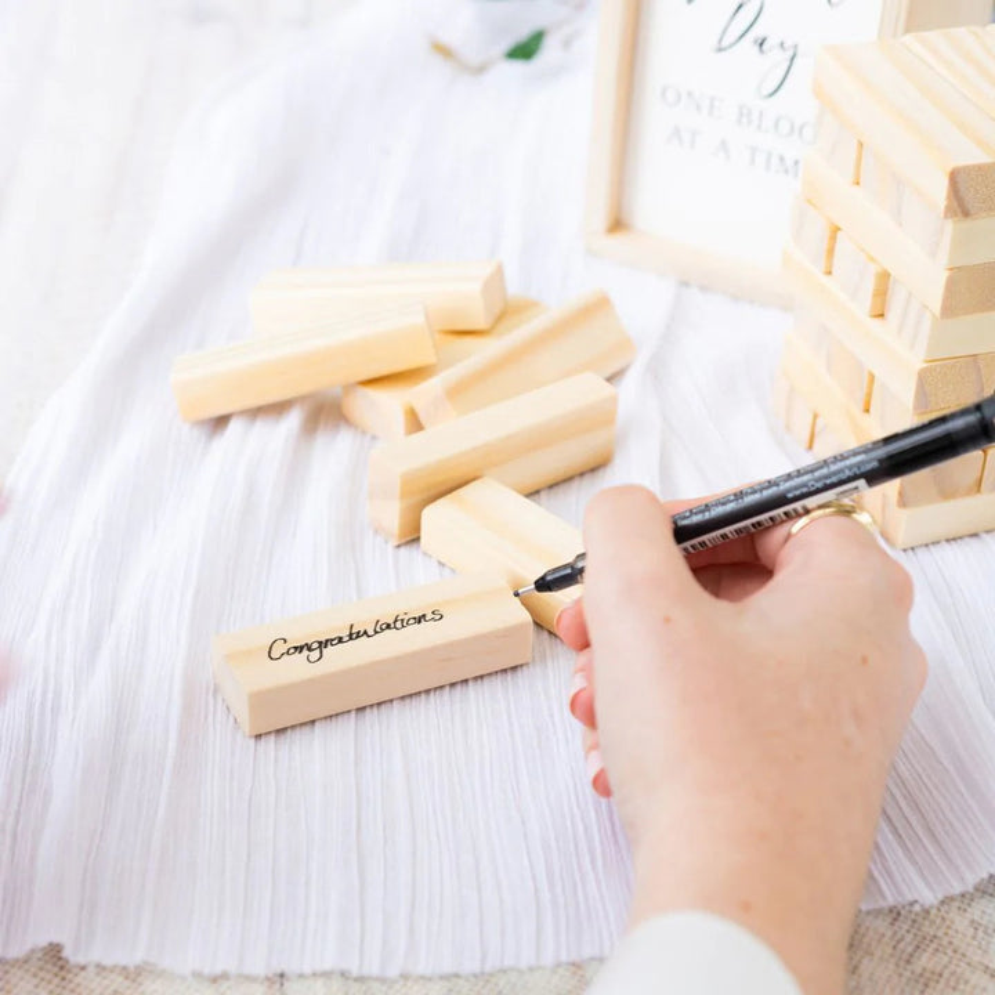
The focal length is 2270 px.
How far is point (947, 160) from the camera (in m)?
0.514
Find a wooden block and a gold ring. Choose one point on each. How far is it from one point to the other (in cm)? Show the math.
Wooden block: pixel (371, 651), depth ≈ 51.6 cm
Gold ring: pixel (835, 512), depth ≈ 48.7 cm
Difference across the image ≈ 10.6 cm
Depth difference = 51.6 − 48.7 = 2.9 cm
Straight-line distance = √(difference across the image² + depth difference²) = √(10.6² + 2.9²) = 11.0 cm
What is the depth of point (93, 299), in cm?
68.7
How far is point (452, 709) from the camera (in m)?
0.521
